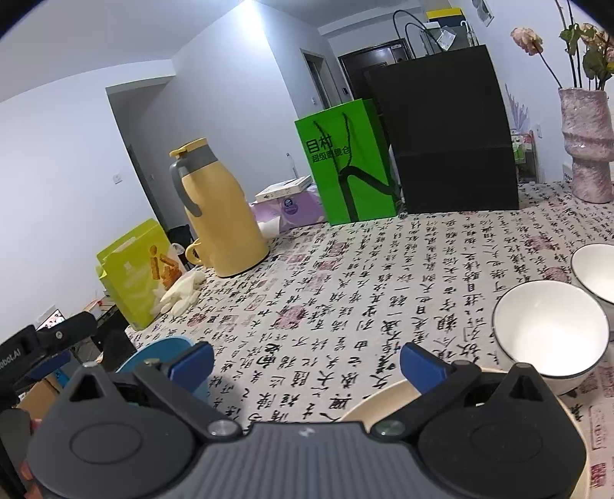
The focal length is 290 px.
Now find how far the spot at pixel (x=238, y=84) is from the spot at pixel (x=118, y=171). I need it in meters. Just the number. 1.63
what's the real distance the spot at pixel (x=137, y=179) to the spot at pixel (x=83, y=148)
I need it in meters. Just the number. 0.75
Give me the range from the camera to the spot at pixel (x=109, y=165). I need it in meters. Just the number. 2.24
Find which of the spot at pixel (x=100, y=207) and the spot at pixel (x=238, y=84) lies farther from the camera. spot at pixel (x=238, y=84)
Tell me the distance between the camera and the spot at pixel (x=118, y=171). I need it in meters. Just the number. 2.34
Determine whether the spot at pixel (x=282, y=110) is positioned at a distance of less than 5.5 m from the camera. yes
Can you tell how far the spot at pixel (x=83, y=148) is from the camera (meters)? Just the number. 1.94
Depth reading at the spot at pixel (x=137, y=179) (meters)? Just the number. 2.55
